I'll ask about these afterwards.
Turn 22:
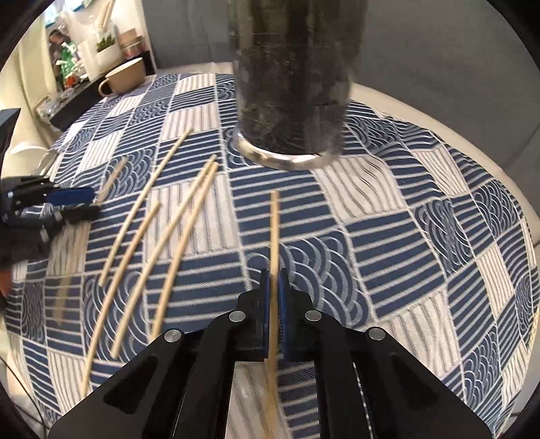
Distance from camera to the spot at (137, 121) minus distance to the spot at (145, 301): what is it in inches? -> 4.9 inches more distance.
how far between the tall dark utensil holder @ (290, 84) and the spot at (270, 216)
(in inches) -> roughly 3.9 inches
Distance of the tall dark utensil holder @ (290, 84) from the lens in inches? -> It's 4.7 inches away.
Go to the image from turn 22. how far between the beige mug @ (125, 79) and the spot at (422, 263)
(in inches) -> approx 23.6 inches
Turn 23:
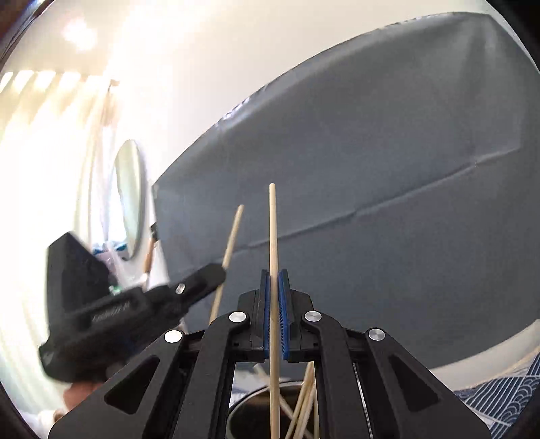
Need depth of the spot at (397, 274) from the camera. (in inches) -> Maybe 10.0 inches.
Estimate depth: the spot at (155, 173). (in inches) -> Somewhere near 24.9 inches.
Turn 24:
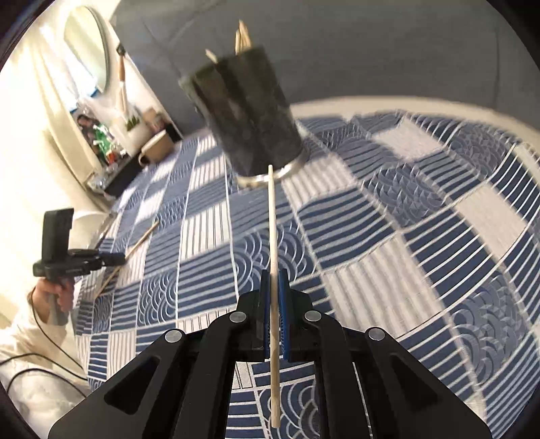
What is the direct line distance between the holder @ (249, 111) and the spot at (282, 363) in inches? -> Around 9.2 inches.
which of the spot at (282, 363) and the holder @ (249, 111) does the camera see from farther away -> I'd go with the holder @ (249, 111).
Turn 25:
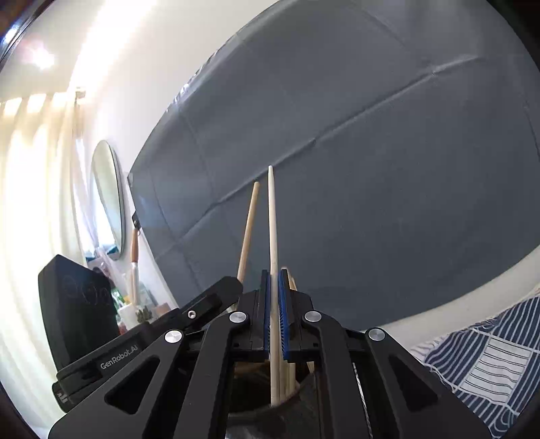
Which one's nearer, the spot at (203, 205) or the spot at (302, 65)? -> The spot at (302, 65).
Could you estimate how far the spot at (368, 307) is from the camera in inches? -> That's 11.1 inches.
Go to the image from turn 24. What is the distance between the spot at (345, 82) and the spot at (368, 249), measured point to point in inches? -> 13.5 inches or so.
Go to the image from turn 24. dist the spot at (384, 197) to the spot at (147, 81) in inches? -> It comes to 31.1 inches.
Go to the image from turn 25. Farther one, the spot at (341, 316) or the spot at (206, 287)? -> Looks like the spot at (206, 287).
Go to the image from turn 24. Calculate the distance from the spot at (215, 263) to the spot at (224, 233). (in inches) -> Approximately 1.6 inches.
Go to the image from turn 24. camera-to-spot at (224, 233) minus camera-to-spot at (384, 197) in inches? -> 2.3 inches, approximately.
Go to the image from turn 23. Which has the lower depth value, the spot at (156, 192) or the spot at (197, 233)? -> The spot at (197, 233), I think.
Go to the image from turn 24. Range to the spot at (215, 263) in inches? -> Approximately 8.3 inches.
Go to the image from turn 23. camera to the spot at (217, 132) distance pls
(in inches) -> The camera is 17.2 inches from the spot at (217, 132).
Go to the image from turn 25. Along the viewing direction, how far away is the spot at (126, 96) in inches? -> Roughly 20.8 inches.
